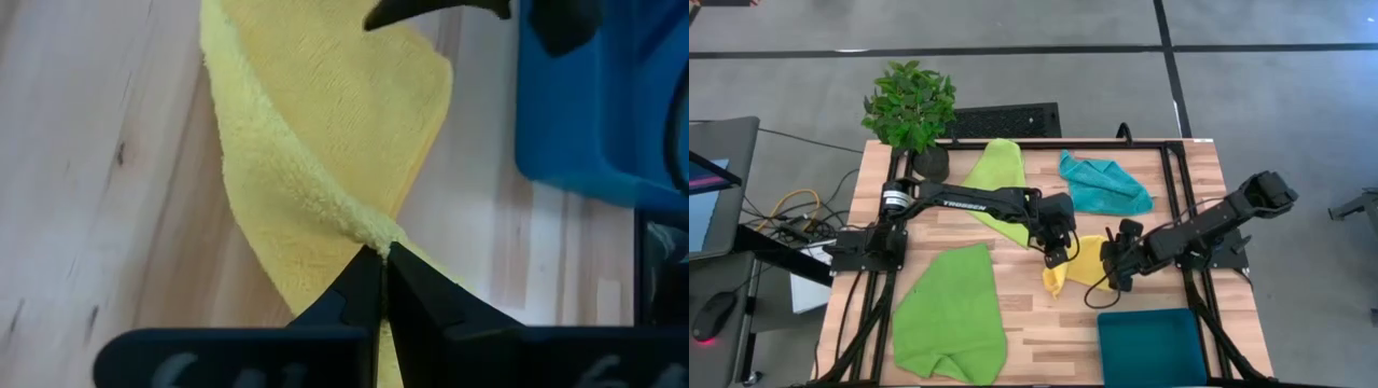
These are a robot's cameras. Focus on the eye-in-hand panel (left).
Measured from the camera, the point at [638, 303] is 32.1 centimeters away.
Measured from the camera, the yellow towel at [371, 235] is 10.3 centimeters away.
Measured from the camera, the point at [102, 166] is 16.1 centimeters away.
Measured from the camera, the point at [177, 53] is 18.0 centimeters away.
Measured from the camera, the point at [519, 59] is 28.8 centimeters away.
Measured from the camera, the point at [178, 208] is 17.2 centimeters away.
